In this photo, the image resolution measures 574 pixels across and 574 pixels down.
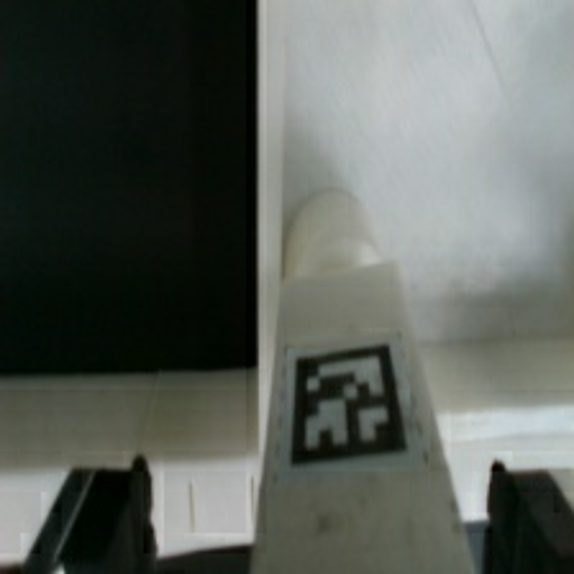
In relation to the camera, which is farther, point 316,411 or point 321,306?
point 321,306

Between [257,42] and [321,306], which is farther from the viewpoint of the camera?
[257,42]

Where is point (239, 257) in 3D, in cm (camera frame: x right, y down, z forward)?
(-1.8, -0.5, 14.0)

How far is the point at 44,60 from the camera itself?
0.392 feet

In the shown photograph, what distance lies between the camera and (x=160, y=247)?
13.7 cm

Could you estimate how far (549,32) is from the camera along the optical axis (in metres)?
0.13

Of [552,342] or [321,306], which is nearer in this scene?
[321,306]

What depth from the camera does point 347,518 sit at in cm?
6.4

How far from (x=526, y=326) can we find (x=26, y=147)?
177 millimetres

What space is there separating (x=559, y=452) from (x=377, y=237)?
0.242ft

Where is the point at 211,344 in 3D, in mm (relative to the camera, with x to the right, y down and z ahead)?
(-29, 13, 147)

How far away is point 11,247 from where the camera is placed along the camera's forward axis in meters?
0.13

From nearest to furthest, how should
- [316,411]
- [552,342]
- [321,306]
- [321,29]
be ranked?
1. [316,411]
2. [321,306]
3. [321,29]
4. [552,342]

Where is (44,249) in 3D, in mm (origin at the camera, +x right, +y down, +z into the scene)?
(-81, -6, 133)

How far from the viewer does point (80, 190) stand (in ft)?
0.42

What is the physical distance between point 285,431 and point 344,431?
0.45 inches

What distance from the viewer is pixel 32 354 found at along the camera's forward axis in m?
0.14

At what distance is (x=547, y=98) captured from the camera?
0.14 metres

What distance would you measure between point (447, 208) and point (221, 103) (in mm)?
79

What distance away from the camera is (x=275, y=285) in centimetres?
11.9

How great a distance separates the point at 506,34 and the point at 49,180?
5.76 inches

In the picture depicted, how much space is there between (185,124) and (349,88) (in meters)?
0.05

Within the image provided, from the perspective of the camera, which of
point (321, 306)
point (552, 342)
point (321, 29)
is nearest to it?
point (321, 306)
